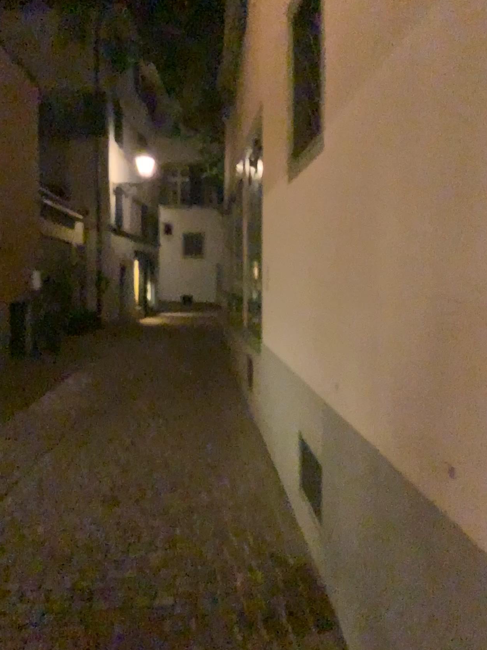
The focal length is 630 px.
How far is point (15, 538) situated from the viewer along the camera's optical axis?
365cm

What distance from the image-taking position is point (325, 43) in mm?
2823

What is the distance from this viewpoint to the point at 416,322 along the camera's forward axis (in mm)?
1782

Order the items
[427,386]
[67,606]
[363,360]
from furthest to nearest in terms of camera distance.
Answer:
1. [67,606]
2. [363,360]
3. [427,386]

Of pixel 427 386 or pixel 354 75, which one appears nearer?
pixel 427 386

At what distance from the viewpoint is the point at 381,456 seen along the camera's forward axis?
6.91 ft

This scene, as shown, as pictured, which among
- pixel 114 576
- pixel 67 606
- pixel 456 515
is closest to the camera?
pixel 456 515

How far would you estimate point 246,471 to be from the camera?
483 cm

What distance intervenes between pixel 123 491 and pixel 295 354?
164cm

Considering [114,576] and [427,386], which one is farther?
[114,576]

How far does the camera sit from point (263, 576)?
312cm

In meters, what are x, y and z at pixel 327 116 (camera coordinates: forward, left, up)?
(2.85, -0.39, 0.95)

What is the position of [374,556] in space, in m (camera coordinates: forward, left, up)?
(2.15, -0.45, -0.79)

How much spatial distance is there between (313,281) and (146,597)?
5.65 ft

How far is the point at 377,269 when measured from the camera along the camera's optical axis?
7.07ft

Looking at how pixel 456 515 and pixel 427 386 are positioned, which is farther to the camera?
pixel 427 386

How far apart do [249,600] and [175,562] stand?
0.56 meters

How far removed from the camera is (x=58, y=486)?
4566mm

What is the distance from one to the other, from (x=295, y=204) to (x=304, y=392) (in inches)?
48.6

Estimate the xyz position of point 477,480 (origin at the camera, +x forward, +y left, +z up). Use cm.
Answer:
(138, -51, -34)

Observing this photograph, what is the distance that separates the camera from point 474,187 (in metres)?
1.38

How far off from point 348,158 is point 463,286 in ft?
4.00

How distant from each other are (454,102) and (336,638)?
213 cm
